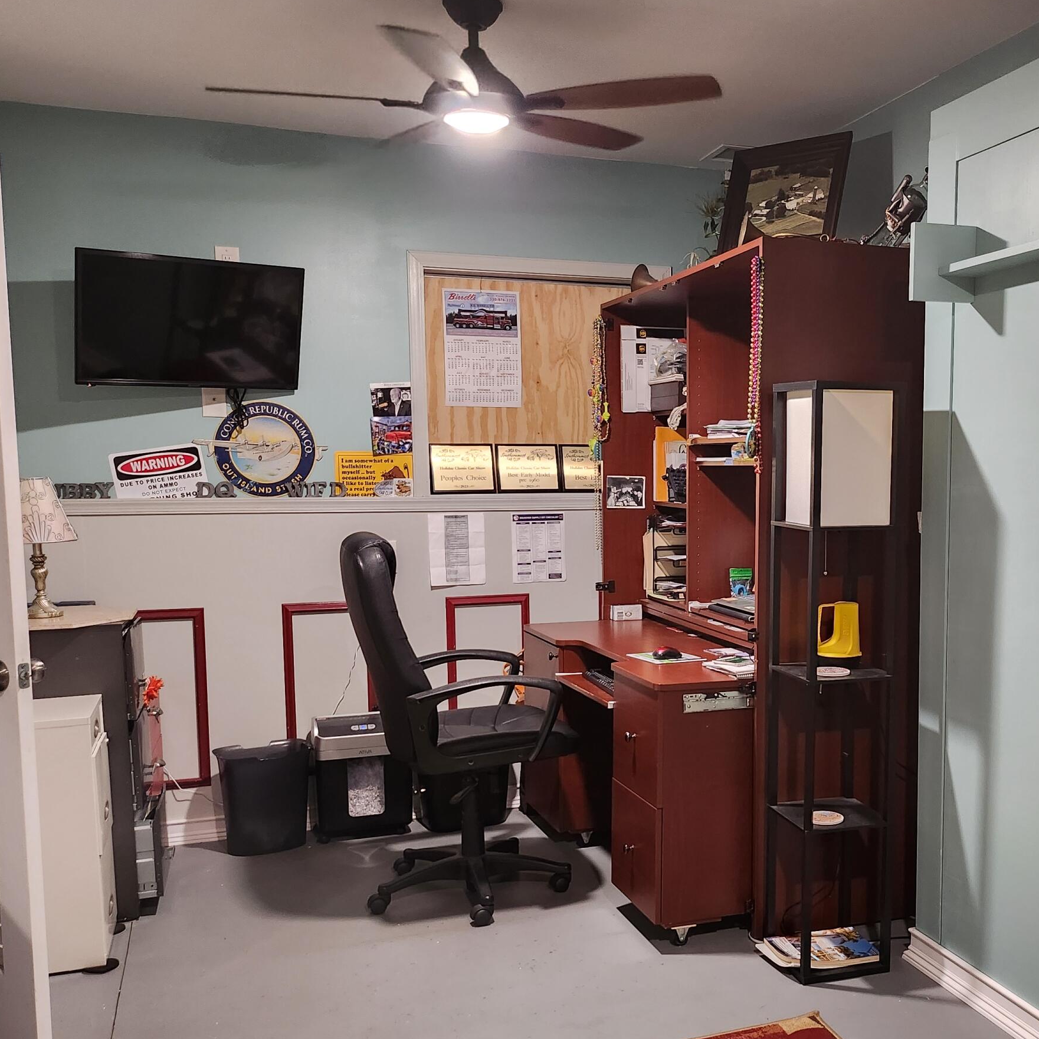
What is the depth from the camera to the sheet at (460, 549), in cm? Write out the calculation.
Opposite edges: (456, 513), (456, 585)
Actual span across the view ~ 27.9 cm
Apparent span = 585 - 513 = 72 px
Focal length ~ 1230 px
Depth = focal length * actual span / apparent span = 1230 * 27.9 / 72 = 476.6 cm
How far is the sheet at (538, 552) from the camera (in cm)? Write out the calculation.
Opposite edges: (539, 512), (538, 582)
Actual span across the view ~ 28.3 cm
Apparent span = sqrt((539 - 538)**2 + (582 - 512)**2) = 70 px
Depth = focal length * actual span / apparent span = 1230 * 28.3 / 70 = 497.3 cm
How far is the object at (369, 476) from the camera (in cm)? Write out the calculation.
Opposite edges: (335, 473), (412, 473)
Actual span across the view ~ 30.3 cm
Apparent span = 412 - 335 = 77 px
Depth = focal length * actual span / apparent span = 1230 * 30.3 / 77 = 484.0 cm
